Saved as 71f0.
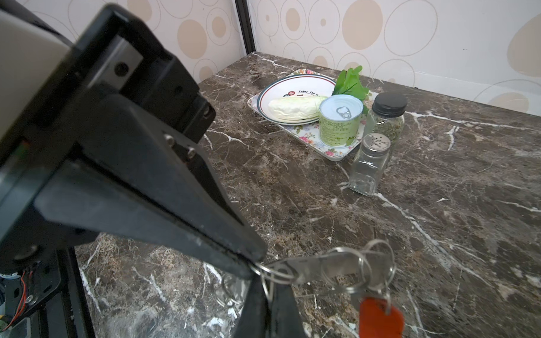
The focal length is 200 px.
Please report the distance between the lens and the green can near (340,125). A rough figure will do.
34 cm
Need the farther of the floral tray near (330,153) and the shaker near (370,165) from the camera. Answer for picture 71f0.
The floral tray
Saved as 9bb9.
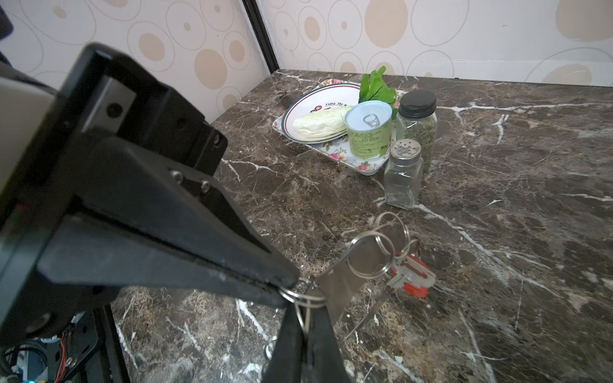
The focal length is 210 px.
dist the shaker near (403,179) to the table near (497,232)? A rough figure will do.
12 cm
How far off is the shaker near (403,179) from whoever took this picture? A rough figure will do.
26 cm
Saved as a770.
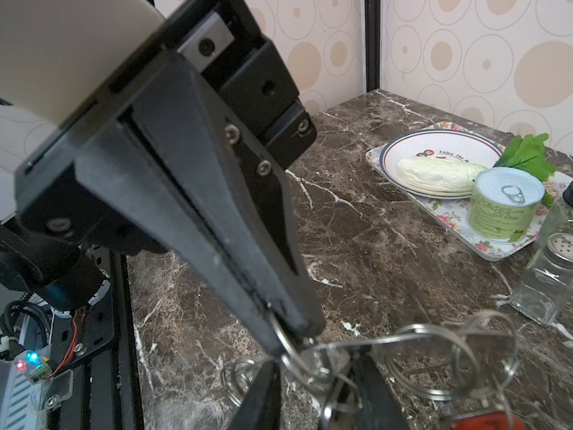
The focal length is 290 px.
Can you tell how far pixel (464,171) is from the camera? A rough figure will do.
39 cm
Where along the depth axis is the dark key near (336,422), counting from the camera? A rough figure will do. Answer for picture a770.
7 cm
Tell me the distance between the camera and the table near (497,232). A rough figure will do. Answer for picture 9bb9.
25 cm
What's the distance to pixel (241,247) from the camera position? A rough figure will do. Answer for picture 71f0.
8 cm
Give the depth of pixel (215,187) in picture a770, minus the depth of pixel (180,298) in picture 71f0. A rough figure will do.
-18 cm
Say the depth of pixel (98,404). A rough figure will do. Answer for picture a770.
32 cm
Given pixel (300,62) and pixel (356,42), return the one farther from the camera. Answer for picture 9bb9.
Pixel (300,62)
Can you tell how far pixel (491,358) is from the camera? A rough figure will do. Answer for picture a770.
26 cm
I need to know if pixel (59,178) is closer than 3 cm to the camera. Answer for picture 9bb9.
No
